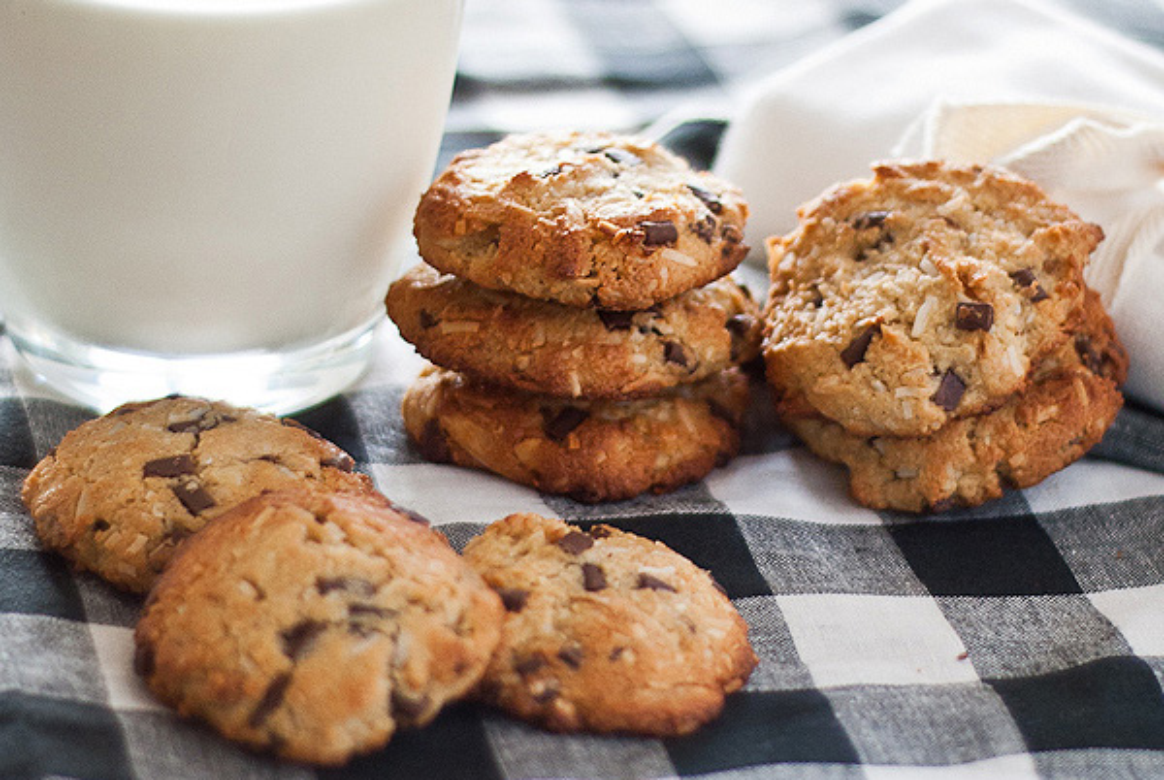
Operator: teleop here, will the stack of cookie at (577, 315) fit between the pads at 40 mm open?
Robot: no
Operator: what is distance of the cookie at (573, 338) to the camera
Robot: 374 mm
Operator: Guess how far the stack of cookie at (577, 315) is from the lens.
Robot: 377 mm
